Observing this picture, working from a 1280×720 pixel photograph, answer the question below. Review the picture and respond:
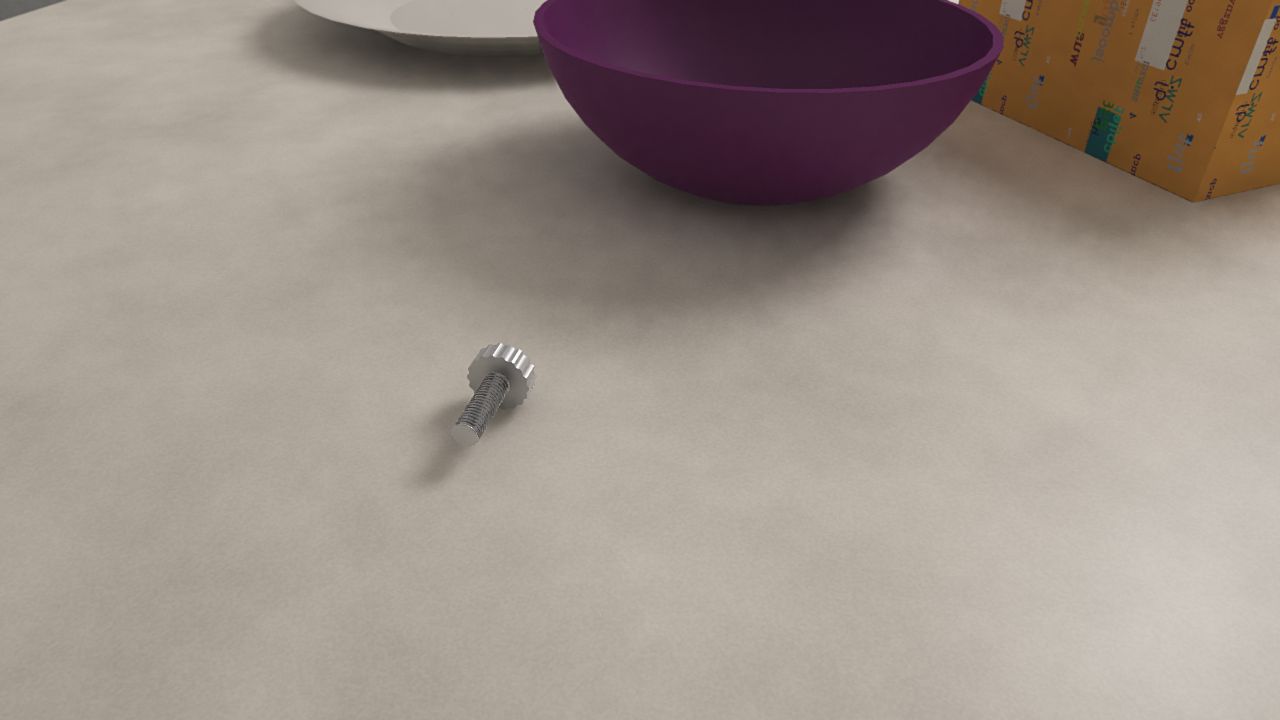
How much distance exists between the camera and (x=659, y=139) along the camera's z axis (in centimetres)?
25.6

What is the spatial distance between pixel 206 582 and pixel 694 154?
164 mm

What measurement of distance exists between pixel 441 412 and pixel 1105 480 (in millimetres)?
141

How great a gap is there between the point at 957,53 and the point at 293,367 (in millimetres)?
233

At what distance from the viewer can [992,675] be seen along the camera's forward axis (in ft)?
0.485

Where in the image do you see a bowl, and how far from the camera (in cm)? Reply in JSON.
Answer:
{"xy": [767, 51], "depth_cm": 35.6}

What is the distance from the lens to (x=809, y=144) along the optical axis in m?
0.246

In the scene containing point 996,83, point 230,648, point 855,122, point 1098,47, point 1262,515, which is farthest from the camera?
point 996,83

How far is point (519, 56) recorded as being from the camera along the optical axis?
0.426 metres

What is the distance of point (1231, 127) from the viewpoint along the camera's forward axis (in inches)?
11.34

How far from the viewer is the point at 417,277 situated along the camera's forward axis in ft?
0.827

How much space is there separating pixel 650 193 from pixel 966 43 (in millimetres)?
116

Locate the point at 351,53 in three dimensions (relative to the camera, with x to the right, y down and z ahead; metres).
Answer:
(-0.135, -0.143, 0.425)

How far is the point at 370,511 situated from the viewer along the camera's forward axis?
17.6 centimetres

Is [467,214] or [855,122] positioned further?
[467,214]

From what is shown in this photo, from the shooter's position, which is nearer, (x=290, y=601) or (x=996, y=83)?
(x=290, y=601)

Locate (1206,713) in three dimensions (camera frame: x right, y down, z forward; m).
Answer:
(0.089, 0.055, 0.143)

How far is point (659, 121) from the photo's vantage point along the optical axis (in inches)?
9.84
